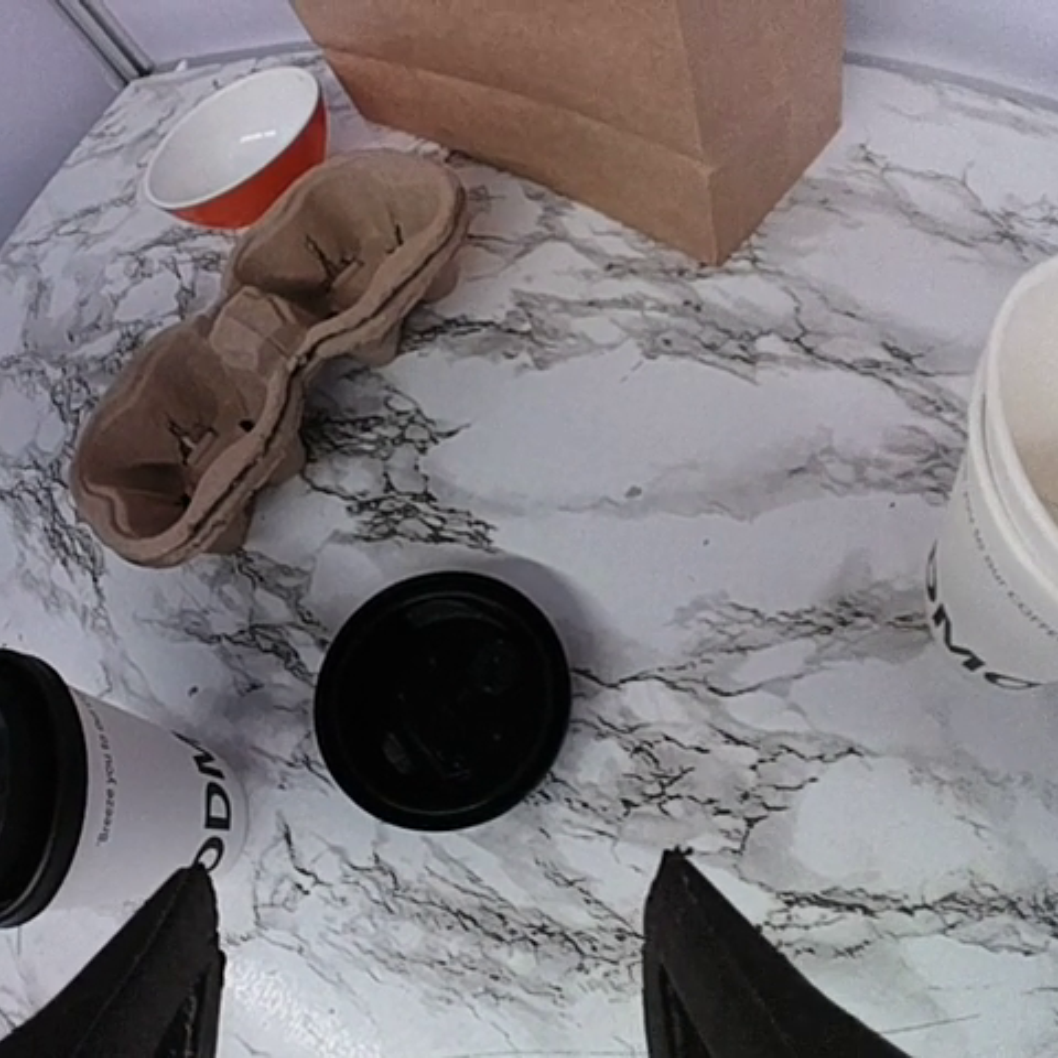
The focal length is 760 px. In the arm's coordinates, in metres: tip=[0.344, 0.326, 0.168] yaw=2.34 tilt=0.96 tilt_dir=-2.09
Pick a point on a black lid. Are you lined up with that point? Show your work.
Black lid: pixel (444, 695)
Spot straight below the gripper: (604, 875)
Offset right in the image ≈ -0.053 m
Offset up in the image ≈ 0.066 m
Image right, in the arm's axes = (cos(yaw), sin(yaw)) = (cos(2.34), sin(2.34)) = (-0.696, 0.718)
Image up, in the arm's axes = (-sin(yaw), cos(yaw)) = (-0.718, -0.696)
Move = offset right * image right + offset up * image up = -0.053 * (-0.696, 0.718) + 0.066 * (-0.718, -0.696) = (-0.011, -0.084) m
Target = tip + move = (0.344, 0.326) + (-0.011, -0.084) = (0.333, 0.242) m
Length of the move = sqrt((-0.011)^2 + (-0.084)^2) = 0.085 m
Lined up (within 0.02 m)? 0.085 >= 0.02, so no
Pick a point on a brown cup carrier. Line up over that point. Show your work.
Brown cup carrier: pixel (192, 430)
Spot straight below the gripper: (604, 875)
Offset right in the image ≈ -0.171 m
Offset up in the image ≈ 0.199 m
Image right, in the arm's axes = (cos(yaw), sin(yaw)) = (cos(2.34), sin(2.34)) = (-0.696, 0.718)
Image up, in the arm's axes = (-sin(yaw), cos(yaw)) = (-0.718, -0.696)
Move = offset right * image right + offset up * image up = -0.171 * (-0.696, 0.718) + 0.199 * (-0.718, -0.696) = (-0.024, -0.261) m
Target = tip + move = (0.344, 0.326) + (-0.024, -0.261) = (0.320, 0.065) m
Length of the move = sqrt((-0.024)^2 + (-0.261)^2) = 0.262 m
Lined up before the move (within 0.02 m)? 0.262 >= 0.02, so no
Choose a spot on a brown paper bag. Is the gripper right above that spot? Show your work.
Brown paper bag: pixel (673, 115)
Spot straight below the gripper: (604, 875)
Offset right in the image ≈ 0.068 m
Offset up in the image ≈ 0.234 m
Image right, in the arm's axes = (cos(yaw), sin(yaw)) = (cos(2.34), sin(2.34)) = (-0.696, 0.718)
Image up, in the arm's axes = (-sin(yaw), cos(yaw)) = (-0.718, -0.696)
Move = offset right * image right + offset up * image up = 0.068 * (-0.696, 0.718) + 0.234 * (-0.718, -0.696) = (-0.215, -0.114) m
Target = tip + move = (0.344, 0.326) + (-0.215, -0.114) = (0.129, 0.212) m
Length of the move = sqrt((-0.215)^2 + (-0.114)^2) = 0.243 m
Lined up (within 0.02 m)? 0.243 >= 0.02, so no
